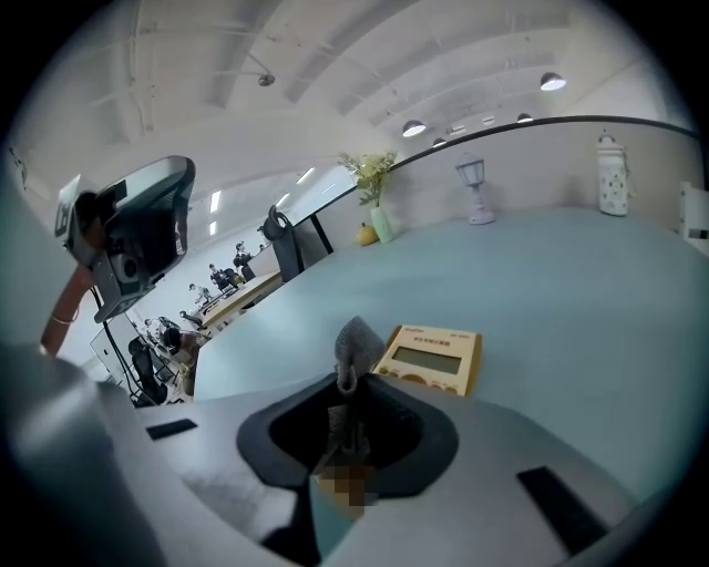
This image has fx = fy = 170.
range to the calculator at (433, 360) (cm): 11.5
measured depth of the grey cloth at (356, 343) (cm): 10.3
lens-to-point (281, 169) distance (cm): 234.6
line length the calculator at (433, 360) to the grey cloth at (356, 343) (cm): 6.4
